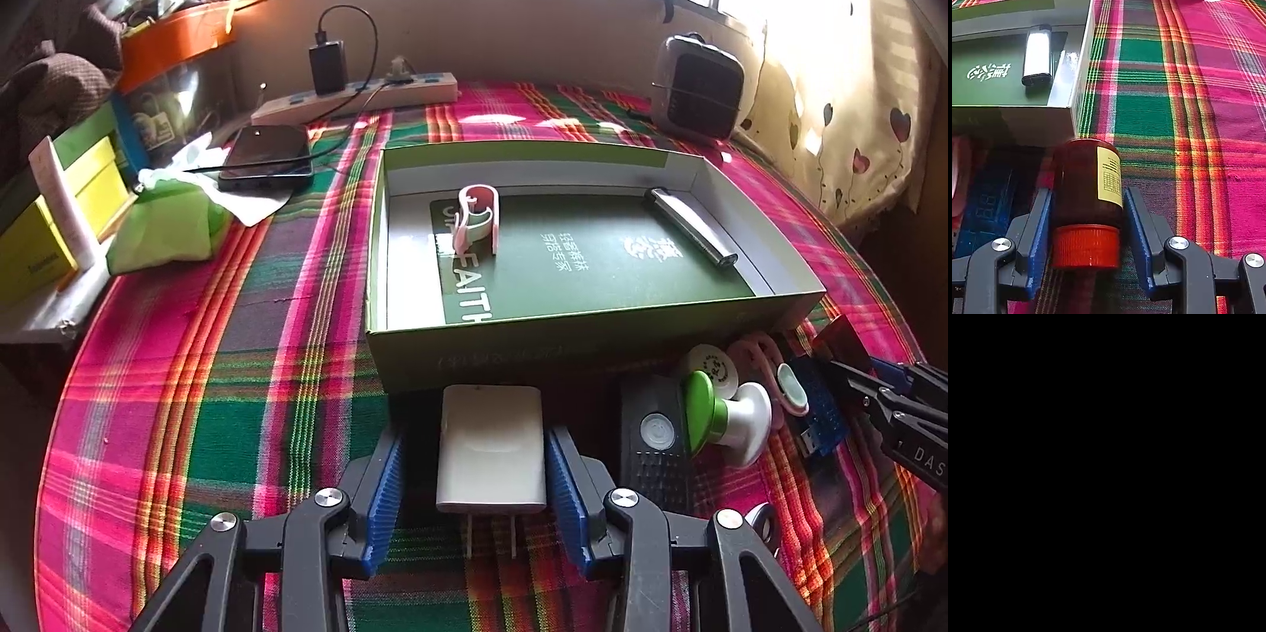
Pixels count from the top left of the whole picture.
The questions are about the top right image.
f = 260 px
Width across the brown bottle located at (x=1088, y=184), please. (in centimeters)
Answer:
3.0 centimeters.
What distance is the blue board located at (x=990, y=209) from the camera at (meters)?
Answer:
0.116 meters.
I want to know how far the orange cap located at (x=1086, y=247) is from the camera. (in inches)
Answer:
3.6 inches.
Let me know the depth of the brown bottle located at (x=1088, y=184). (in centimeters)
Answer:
10.6 centimeters.
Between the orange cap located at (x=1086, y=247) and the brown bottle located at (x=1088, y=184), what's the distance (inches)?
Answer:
1.0 inches.
